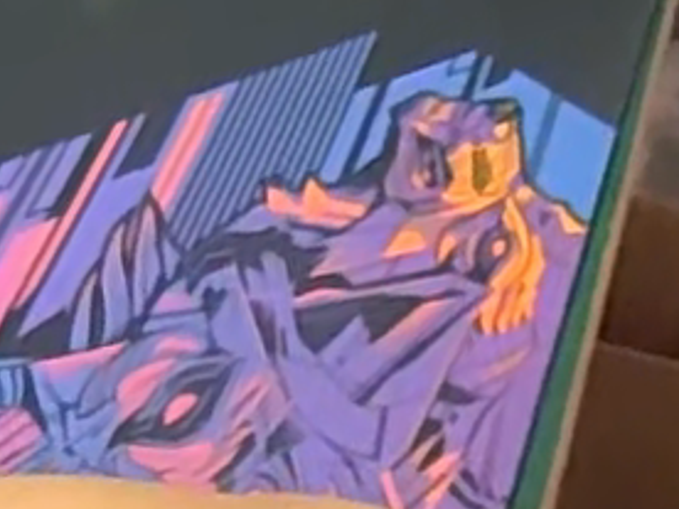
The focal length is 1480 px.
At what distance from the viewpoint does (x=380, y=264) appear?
54.8 cm

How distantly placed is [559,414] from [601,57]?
165mm

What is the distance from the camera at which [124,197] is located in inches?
22.18

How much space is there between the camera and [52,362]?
51.9cm

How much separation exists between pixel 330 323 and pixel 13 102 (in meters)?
0.17

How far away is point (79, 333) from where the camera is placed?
527 mm

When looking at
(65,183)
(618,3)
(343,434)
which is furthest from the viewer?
(618,3)

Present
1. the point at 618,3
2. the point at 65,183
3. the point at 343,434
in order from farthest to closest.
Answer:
the point at 618,3 > the point at 65,183 > the point at 343,434

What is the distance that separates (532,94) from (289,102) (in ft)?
0.32

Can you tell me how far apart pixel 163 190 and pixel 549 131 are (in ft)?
0.50

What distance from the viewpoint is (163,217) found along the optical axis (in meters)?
0.56

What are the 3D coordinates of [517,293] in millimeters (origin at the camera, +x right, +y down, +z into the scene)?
(63, 14, 541)

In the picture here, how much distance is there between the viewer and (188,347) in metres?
0.53

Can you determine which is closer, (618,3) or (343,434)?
(343,434)

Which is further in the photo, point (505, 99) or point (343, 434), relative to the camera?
point (505, 99)

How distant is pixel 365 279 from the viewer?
0.54 m

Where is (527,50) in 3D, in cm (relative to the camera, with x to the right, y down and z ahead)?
(7.6, -8.3, 61.3)

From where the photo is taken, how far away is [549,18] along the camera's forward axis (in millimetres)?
624

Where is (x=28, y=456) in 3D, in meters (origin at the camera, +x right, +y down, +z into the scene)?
(-0.106, 0.069, 0.496)

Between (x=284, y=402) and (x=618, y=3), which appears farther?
(x=618, y=3)

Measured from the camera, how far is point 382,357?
1.717 ft

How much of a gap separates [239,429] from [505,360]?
9.6 centimetres

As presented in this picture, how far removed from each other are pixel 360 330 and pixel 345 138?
0.296ft
